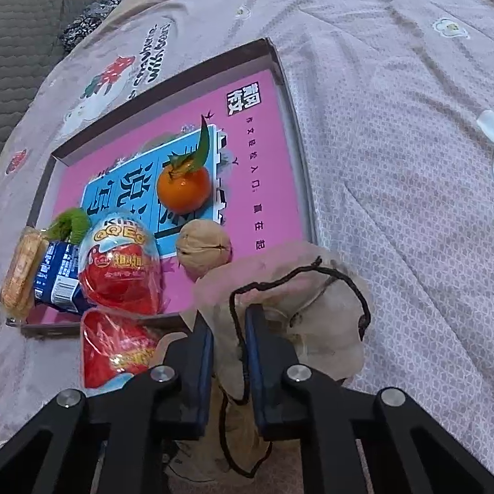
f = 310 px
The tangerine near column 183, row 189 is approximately 38 mm in width.
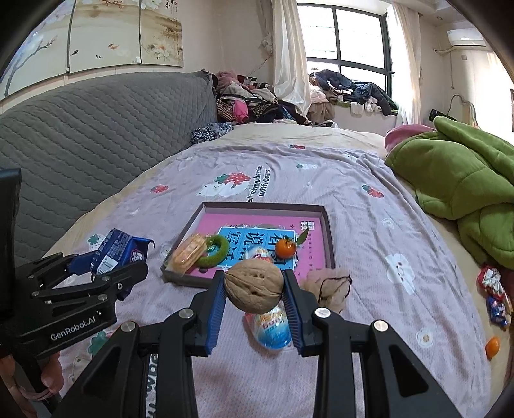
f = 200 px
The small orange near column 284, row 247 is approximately 38 mm in width.
